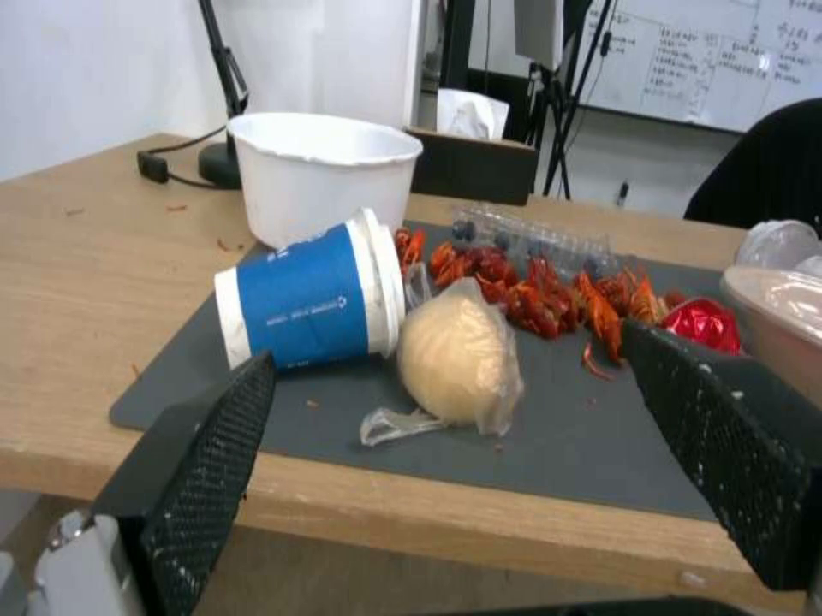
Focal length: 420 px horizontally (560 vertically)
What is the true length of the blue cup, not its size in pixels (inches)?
5.0 inches
